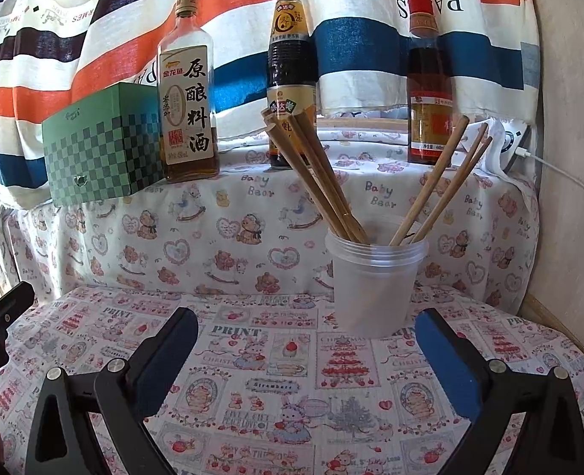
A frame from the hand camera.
- Euclidean the spot at (476, 328)–the chopsticks at (320, 177): 23.6 centimetres
- the spot at (389, 340) distance from viewpoint: 23.1 centimetres
- estimated depth of the chopsticks at (320, 177): 16.7 centimetres
- camera proximity the spot at (529, 228) vs the spot at (476, 328): The spot at (476, 328)
